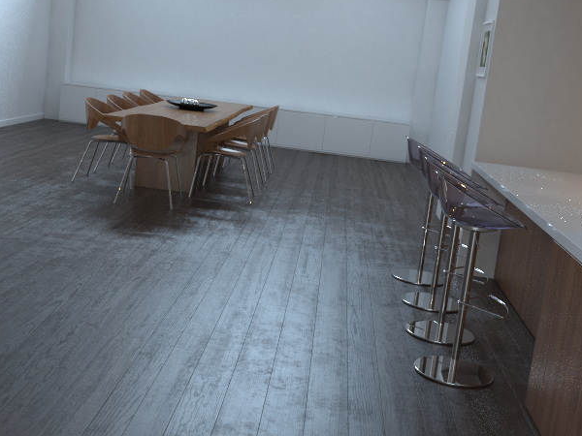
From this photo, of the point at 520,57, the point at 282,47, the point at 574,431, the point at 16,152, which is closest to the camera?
the point at 574,431

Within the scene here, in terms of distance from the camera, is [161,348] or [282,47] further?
[282,47]

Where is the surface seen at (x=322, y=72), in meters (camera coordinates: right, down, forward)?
(0.50, -2.34, 13.77)

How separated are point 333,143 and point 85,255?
26.6 feet

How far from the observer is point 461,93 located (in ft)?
27.5

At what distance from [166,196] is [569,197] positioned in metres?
4.32

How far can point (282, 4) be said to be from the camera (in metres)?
13.6

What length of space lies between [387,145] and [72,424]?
417 inches

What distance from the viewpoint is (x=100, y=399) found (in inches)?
141

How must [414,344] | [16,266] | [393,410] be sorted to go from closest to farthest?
[393,410] → [414,344] → [16,266]

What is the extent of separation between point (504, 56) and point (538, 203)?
3247 millimetres

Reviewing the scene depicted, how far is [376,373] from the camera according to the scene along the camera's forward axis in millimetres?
4282

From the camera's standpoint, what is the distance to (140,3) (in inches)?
541

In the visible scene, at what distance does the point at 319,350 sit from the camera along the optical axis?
4511 mm

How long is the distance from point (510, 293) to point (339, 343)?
5.85 feet

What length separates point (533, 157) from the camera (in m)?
7.70

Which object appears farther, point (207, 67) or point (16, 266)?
point (207, 67)

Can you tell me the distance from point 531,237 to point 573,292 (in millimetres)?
2046

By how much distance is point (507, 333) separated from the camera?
17.1ft

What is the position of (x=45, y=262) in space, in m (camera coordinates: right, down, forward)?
(-1.59, 0.29, 5.52)

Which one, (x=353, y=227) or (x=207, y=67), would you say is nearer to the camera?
(x=353, y=227)

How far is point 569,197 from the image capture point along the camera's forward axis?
5.07 m

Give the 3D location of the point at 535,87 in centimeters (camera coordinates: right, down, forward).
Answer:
(214, -114, 759)
